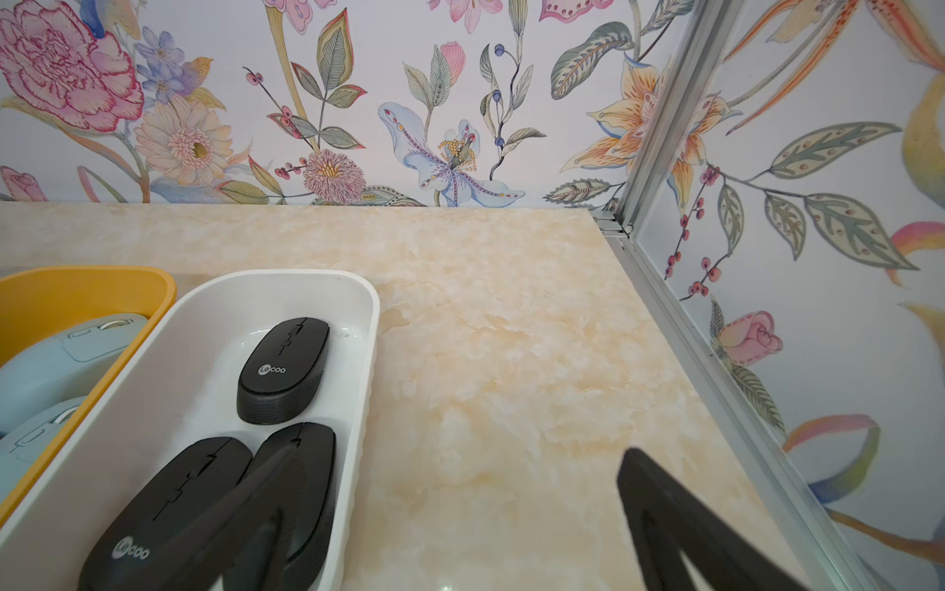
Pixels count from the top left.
Operator: left or right of the jaws: the white rectangular plastic bin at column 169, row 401
Robot: left
Operator: What's the fingertip-to-target distance if the target is the black mouse at column 280, row 376 in mm?
Robot: 220
Operator: Forward distance along the tool axis, fingertips to the white rectangular plastic bin in mm?
Robot: 127
